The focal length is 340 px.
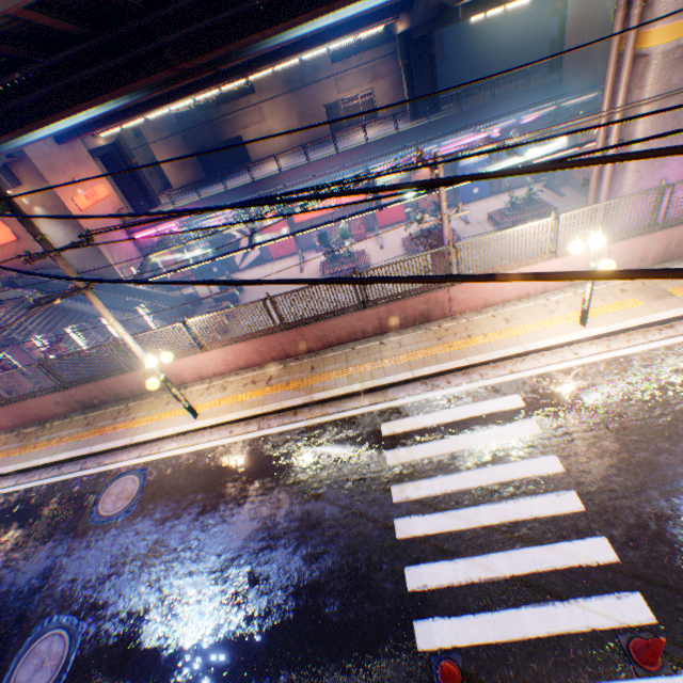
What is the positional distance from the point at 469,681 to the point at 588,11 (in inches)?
1313

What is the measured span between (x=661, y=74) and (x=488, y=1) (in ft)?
40.0

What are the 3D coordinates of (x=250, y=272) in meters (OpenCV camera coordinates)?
(-8.81, -6.65, 32.97)

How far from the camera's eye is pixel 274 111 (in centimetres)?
4297

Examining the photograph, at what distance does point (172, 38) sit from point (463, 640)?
15.6 meters

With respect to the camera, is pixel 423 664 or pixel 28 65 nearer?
pixel 423 664

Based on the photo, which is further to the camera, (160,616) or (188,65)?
(188,65)

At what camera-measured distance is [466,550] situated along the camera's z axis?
5703 mm

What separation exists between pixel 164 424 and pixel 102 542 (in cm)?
312

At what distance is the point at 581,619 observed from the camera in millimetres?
4707

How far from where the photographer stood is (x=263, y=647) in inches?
216

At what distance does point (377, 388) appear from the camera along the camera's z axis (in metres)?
8.89

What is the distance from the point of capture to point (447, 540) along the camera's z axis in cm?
589

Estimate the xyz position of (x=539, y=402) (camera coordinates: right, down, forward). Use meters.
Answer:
(4.27, 1.32, 7.37)

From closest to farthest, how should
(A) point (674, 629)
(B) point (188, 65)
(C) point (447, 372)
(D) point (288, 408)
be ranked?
1. (A) point (674, 629)
2. (C) point (447, 372)
3. (D) point (288, 408)
4. (B) point (188, 65)

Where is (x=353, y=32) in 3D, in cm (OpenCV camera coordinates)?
(82, -2060, 2277)

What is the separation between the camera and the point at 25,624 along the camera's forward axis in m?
6.88

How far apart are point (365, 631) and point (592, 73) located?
3215 centimetres

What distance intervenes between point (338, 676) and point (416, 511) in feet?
8.65

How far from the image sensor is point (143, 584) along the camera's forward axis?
6.82 meters

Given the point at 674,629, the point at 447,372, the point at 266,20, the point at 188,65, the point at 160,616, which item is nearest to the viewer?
the point at 674,629

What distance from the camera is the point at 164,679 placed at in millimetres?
5535

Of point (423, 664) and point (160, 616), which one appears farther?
point (160, 616)
